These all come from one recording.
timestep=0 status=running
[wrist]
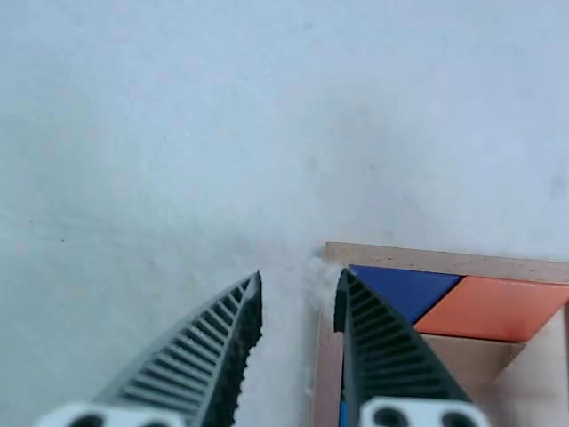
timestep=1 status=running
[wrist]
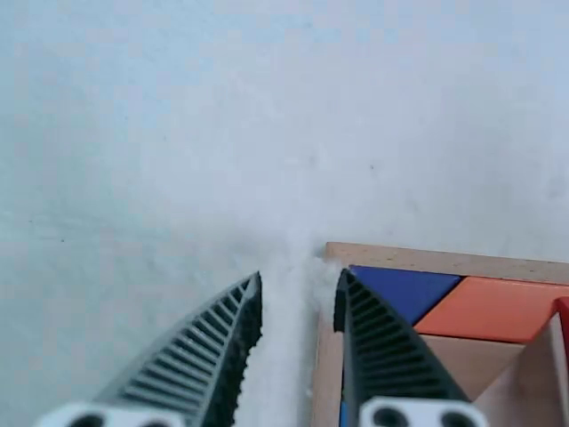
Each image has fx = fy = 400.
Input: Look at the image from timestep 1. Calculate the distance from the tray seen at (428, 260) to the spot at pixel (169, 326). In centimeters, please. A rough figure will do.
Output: Measured in 3D, the distance from the tray seen at (428, 260) to the spot at pixel (169, 326) is 11 centimetres.
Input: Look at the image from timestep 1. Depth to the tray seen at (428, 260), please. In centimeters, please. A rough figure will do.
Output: The depth of the tray seen at (428, 260) is 16 centimetres.
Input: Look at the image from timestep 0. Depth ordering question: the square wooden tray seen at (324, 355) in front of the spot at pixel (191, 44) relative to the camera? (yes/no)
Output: yes
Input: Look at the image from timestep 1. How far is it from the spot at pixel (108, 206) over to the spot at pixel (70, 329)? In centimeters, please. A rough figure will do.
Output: The actual distance between the spot at pixel (108, 206) and the spot at pixel (70, 329) is close to 5 centimetres.
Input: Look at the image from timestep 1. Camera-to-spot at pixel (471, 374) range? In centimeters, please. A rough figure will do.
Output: The spot at pixel (471, 374) has a depth from the camera of 15 centimetres.
